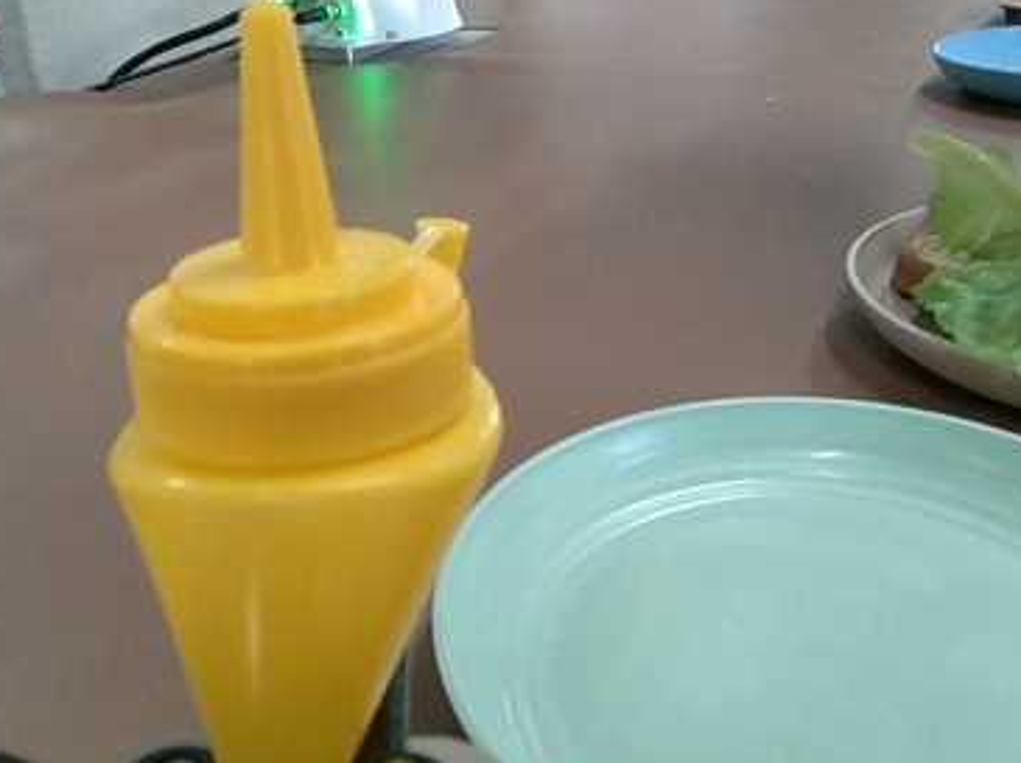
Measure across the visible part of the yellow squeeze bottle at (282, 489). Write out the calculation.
True size ≈ 3.8 cm
Edges: (117, 438), (446, 540)
Size in the image = sqrt((446 - 117)^2 + (540 - 438)^2) = 344 px
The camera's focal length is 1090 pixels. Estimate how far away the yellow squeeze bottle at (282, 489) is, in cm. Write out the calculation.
Distance from the camera = focal length * true size / size in the image = 1090 * 3.8 / 344 = 12.0 cm
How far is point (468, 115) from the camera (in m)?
0.830
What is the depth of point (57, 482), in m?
0.391
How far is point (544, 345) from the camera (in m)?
0.463
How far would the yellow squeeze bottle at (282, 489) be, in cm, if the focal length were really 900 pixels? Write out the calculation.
Distance from the camera = focal length * true size / size in the image = 900 * 3.8 / 344 = 9.9 cm
